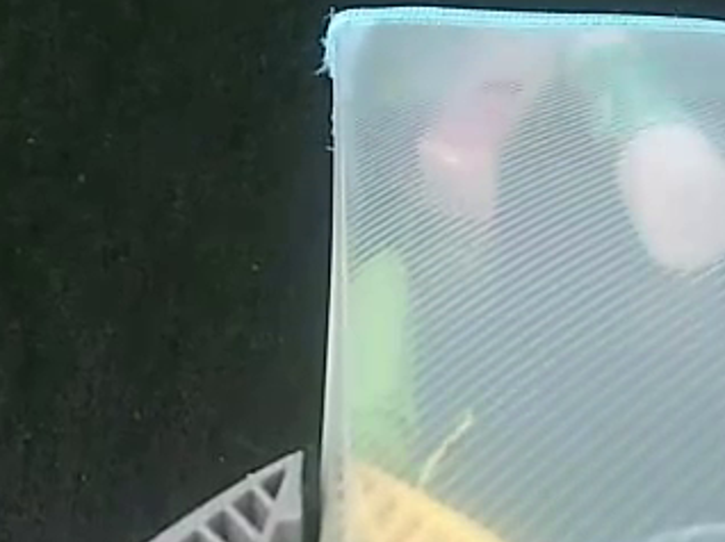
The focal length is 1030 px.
[INFO] distance from the surface at column 7, row 308 to the surface at column 87, row 51: 0.068 m.
[INFO] the surface at column 315, row 119 range from camera: 0.267 m.
[INFO] camera depth of the surface at column 1, row 58: 0.274 m.
[INFO] distance between the surface at column 304, row 115 and the surface at column 422, row 121: 0.032 m.
